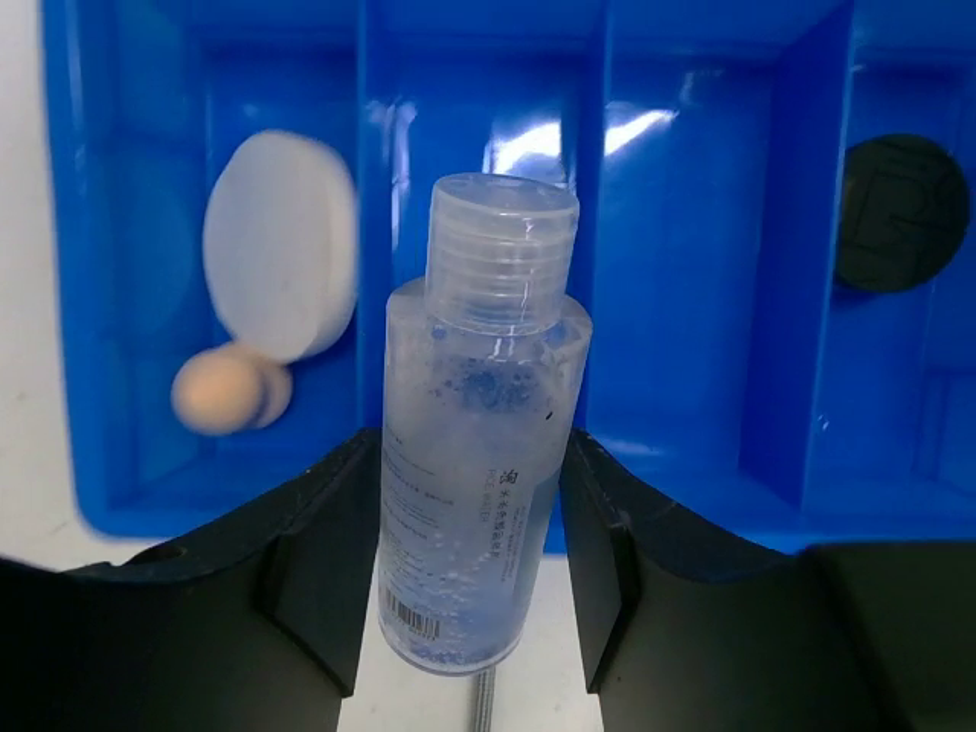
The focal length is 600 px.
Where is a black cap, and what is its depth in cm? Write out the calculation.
Location: (906, 191)
Opposite edges: (898, 291), (912, 134)
Apparent size = sqrt((912 - 898)**2 + (291 - 134)**2) = 158 px
Physical size ~ 6.0 cm
Distance = focal length * physical size / apparent size = 600 * 6.0 / 158 = 22.8 cm
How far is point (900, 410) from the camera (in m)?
0.273
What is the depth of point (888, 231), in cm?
23.4
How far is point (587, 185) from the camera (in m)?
0.235
